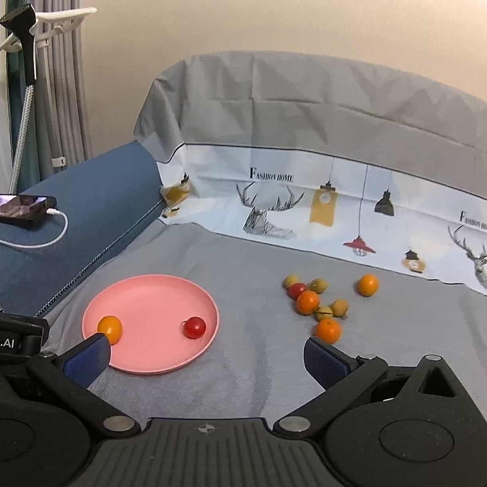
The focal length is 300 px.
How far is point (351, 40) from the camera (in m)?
0.587
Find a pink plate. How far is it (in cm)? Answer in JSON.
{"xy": [151, 287], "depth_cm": 48.8}
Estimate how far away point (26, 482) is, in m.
0.034
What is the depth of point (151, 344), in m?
0.399
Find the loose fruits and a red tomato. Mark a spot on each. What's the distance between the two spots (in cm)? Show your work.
Loose fruits: pixel (314, 302), depth ≈ 44.5 cm
Red tomato: pixel (195, 327), depth ≈ 40.3 cm
Difference in the image plane ≈ 18.5 cm
Depth difference = 44.5 - 40.3 = 4.2 cm
Distance = √(difference in the image plane² + depth difference²) = √(18.5² + 4.2²) = 19.0 cm
